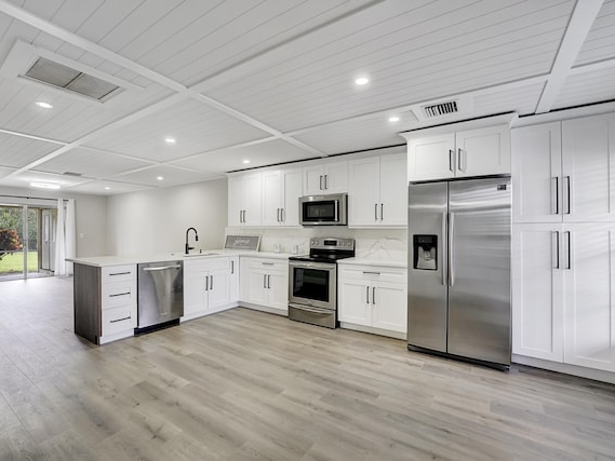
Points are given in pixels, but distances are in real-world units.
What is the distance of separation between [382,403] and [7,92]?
3.96 meters

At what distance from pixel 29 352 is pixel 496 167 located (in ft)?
16.9

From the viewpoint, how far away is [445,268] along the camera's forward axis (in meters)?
3.14

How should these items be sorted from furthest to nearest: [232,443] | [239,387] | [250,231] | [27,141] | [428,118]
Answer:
[250,231], [27,141], [428,118], [239,387], [232,443]

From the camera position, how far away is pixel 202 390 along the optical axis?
246 centimetres

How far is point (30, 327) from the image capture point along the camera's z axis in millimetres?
3903

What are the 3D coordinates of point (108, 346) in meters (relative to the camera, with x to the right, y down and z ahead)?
(-2.24, 1.30, 3.35)

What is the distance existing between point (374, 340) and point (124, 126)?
12.3ft

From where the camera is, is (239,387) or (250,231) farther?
(250,231)

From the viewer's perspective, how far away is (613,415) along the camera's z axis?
2207 mm

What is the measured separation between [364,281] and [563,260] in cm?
198

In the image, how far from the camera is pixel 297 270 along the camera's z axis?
4.40 meters

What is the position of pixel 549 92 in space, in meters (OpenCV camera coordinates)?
(1.96, -1.12, 2.47)

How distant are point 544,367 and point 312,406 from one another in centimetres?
236

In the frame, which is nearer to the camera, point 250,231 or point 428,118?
point 428,118

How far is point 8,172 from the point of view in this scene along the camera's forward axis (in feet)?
18.2

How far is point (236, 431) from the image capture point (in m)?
1.97

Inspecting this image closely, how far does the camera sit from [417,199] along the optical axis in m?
3.33

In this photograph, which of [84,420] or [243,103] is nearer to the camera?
[84,420]

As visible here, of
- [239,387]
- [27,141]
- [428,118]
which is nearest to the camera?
[239,387]

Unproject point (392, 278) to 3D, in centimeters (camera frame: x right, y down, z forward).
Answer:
(103, 58, 366)

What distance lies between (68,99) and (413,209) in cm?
349

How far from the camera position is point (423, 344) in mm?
3257
